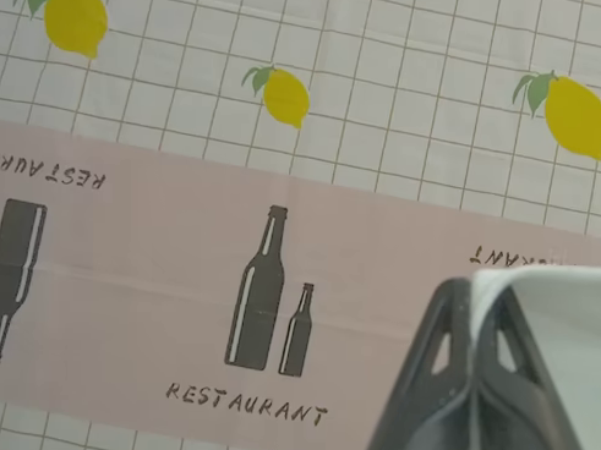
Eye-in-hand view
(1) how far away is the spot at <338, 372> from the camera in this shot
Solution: That's 67.3 cm.
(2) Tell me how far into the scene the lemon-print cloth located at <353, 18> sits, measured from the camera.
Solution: About 77.0 cm from the camera.
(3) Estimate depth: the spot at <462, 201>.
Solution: About 70.8 cm.
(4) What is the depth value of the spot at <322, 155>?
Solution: The depth is 74.6 cm.
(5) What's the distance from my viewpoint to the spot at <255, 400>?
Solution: I'd estimate 68.9 cm.
